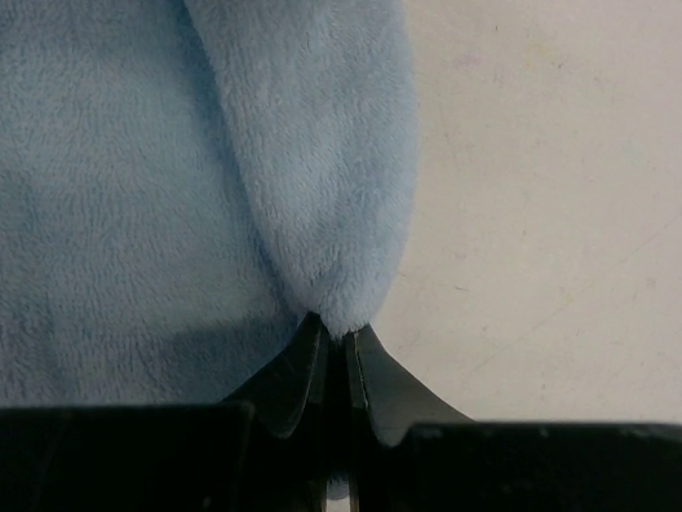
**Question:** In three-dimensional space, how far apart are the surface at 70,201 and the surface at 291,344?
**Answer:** 0.071 m

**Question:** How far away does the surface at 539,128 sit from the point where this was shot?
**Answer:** 0.207 m

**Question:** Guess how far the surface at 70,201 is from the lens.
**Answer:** 0.131 m

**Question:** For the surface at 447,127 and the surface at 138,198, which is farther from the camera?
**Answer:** The surface at 447,127

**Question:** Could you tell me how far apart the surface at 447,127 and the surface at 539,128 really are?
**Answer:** 0.047 m

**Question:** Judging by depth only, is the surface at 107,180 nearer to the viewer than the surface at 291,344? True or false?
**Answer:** False

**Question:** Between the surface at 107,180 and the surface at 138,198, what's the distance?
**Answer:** 0.009 m

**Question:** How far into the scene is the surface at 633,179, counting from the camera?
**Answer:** 0.235 m

